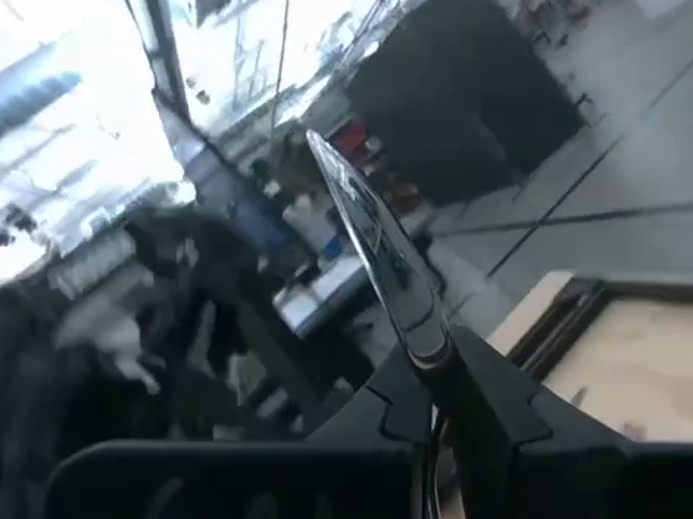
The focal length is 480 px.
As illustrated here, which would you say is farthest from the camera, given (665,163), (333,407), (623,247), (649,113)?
(649,113)

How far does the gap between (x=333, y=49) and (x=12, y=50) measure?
7.812ft

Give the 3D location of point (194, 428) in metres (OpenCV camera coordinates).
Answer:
(-0.084, 0.095, 0.277)

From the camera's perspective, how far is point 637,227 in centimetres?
251.0

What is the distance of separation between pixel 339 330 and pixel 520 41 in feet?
13.24

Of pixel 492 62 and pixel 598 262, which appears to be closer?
pixel 598 262

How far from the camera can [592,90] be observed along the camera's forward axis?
431.2 centimetres

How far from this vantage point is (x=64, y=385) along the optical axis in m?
0.24

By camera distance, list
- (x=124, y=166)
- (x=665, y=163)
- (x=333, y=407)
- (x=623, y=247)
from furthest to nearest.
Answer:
1. (x=124, y=166)
2. (x=665, y=163)
3. (x=623, y=247)
4. (x=333, y=407)

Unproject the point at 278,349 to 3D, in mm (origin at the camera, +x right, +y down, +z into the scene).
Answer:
(-72, 98, 531)

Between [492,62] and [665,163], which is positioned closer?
[665,163]

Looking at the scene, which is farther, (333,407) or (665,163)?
(665,163)

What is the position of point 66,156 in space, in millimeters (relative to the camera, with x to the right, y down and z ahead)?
(-2178, -807, 3966)

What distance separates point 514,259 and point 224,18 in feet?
10.27

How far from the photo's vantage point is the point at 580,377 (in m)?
0.56

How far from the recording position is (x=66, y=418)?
238 millimetres

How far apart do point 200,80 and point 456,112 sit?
2.26 metres

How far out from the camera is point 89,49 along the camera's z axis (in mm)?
3788

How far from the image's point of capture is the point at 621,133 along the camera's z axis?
3.68m

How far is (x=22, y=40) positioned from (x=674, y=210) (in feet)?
14.66

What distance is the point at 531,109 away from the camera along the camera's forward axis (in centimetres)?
424.7

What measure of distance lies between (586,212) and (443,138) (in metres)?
1.68

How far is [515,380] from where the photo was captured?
7.5 cm
